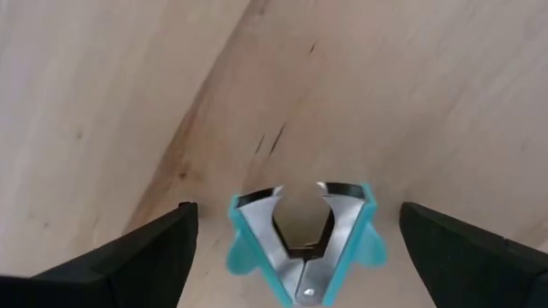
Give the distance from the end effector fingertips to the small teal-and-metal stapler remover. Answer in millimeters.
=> approx. 19 millimetres
